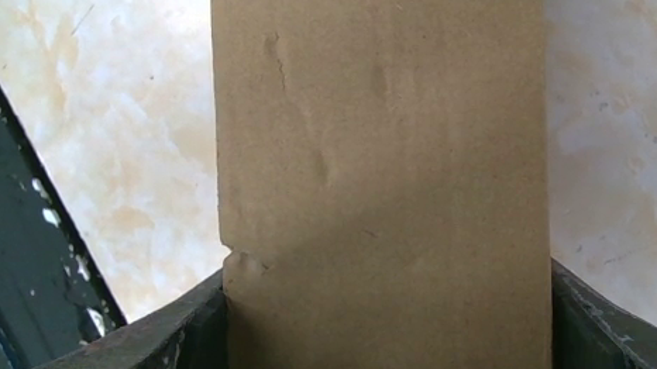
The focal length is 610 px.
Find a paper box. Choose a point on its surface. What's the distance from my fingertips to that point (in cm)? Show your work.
Where the fingertips would meet: at (398, 271), depth ≈ 14.9 cm
Paper box: at (381, 127), depth ≈ 10.8 cm
Ahead = object depth − fingertip depth = 10.8 − 14.9 = -4.1 cm
Right of the fingertips ≈ -0.2 cm
Down from the fingertips ≈ -3.1 cm
Distance = √(ahead² + right² + down²) = √((-4.1)² + (-0.2)² + (-3.1)²) = 5.1 cm
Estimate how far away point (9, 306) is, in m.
0.325
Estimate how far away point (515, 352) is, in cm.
10.9
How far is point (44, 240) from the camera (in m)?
0.322
